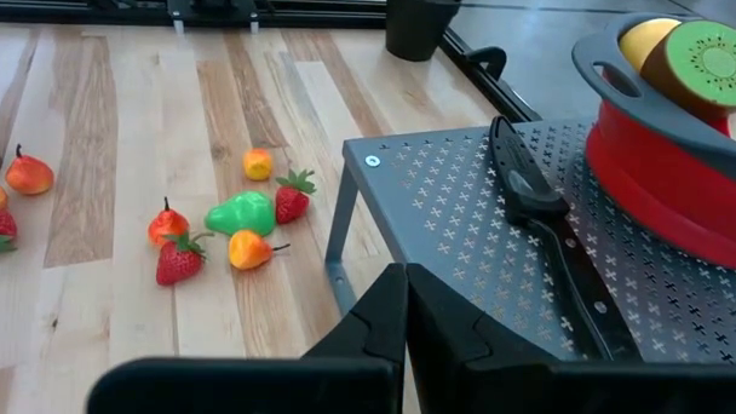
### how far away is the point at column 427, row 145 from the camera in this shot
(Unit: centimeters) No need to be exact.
roughly 26 cm

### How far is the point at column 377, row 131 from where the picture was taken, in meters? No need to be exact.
roughly 0.50 m

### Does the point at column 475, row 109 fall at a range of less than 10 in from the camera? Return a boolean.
false

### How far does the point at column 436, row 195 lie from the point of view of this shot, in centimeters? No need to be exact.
roughly 23 cm

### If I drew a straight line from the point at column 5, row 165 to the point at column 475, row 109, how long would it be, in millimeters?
roughly 543 mm

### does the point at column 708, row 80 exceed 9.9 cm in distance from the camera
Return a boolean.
true

